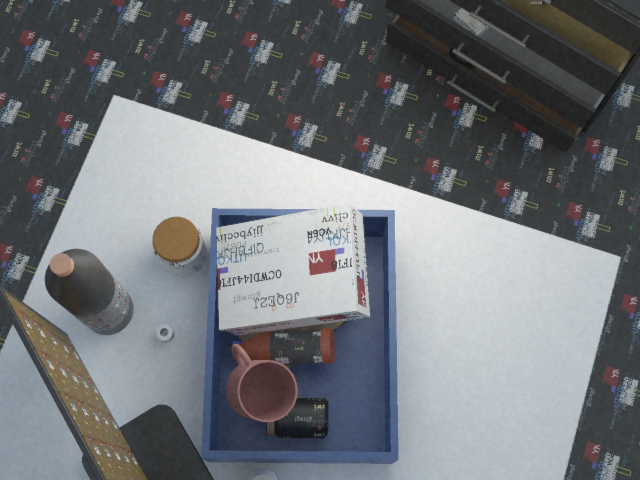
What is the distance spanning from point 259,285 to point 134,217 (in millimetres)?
319

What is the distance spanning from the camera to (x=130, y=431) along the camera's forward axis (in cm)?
153.1

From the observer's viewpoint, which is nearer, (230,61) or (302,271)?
(302,271)

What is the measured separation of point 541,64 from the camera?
8.061 feet

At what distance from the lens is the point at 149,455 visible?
4.989ft

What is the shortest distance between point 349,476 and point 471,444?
0.685 feet

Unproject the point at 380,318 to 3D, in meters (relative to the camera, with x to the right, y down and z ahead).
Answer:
(0.104, 0.135, 1.594)

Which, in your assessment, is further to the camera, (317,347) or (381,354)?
(381,354)

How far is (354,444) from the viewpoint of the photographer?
60.39 inches

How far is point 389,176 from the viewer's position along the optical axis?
8.632 ft

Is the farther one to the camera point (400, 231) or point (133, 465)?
point (400, 231)

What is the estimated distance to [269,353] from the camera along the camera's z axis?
1.50 m

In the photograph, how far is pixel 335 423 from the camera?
1.54 m

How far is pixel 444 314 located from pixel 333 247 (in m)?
0.28

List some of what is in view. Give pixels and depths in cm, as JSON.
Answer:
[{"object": "bottle", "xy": [88, 291], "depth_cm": 135.5}]

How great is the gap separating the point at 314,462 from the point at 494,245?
1.605ft

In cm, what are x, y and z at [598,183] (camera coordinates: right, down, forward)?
(78.7, -16.0, 262.8)

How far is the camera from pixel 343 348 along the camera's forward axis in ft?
5.18
